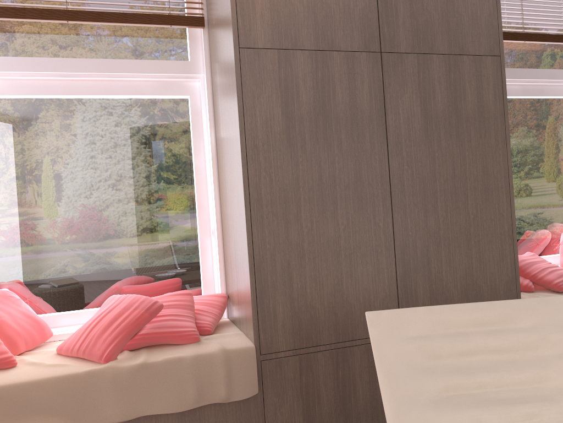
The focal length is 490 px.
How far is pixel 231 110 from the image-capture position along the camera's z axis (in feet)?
7.23

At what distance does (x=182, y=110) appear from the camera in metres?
2.73

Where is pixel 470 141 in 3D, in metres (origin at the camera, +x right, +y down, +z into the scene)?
(0.94, -0.35, 2.42)

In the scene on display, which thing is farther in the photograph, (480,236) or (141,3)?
(141,3)

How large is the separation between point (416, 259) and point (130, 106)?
1.70 m

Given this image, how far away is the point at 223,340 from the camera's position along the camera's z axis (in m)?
2.18

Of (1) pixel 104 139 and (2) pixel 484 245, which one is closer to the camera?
(2) pixel 484 245

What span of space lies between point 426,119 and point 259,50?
86 cm

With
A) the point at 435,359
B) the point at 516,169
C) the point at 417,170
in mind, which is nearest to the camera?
the point at 435,359

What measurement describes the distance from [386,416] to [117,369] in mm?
1091

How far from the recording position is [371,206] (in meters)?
2.26

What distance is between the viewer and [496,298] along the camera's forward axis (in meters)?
2.45

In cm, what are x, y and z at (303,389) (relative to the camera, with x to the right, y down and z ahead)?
(10, 78, 214)

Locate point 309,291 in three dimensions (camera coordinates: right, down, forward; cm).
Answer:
(13, 35, 216)

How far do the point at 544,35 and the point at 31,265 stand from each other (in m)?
3.47

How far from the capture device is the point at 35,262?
2.50 m

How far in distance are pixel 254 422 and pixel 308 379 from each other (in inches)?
11.4

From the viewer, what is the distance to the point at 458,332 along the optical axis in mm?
1498

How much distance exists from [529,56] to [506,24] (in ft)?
0.91

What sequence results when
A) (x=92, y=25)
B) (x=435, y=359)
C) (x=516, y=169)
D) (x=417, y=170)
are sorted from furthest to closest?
(x=516, y=169), (x=92, y=25), (x=417, y=170), (x=435, y=359)

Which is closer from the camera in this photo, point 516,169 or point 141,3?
point 141,3

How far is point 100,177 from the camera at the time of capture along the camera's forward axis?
8.51 feet

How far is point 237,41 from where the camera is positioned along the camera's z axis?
209cm
